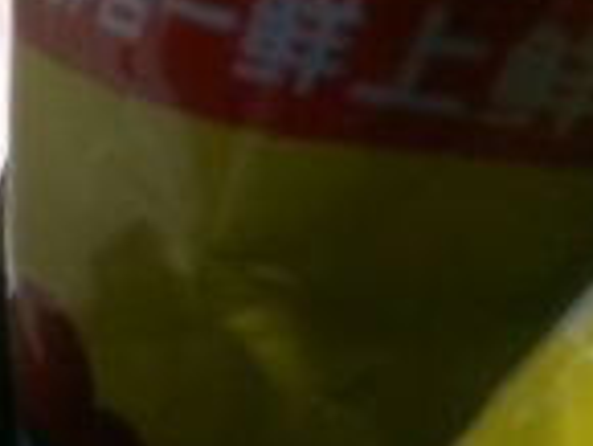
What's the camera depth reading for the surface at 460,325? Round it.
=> Depth: 2 in.
